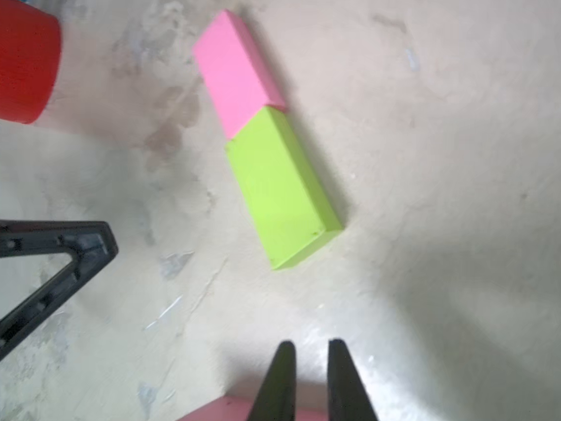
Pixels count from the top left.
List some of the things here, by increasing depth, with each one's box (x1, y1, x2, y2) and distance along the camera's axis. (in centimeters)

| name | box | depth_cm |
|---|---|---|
| green block | [226, 106, 343, 269] | 13.1 |
| pink block | [193, 10, 287, 140] | 15.7 |

